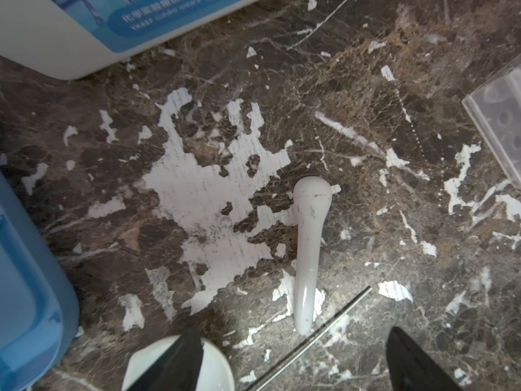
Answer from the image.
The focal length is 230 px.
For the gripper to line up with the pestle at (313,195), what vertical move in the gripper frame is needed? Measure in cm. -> 3.1 up
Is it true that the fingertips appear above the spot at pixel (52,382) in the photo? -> Yes
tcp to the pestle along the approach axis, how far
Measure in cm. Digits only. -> 6.6
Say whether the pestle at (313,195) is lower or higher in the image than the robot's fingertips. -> Higher
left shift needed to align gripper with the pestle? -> No
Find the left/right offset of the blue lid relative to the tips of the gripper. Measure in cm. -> 16.9 left
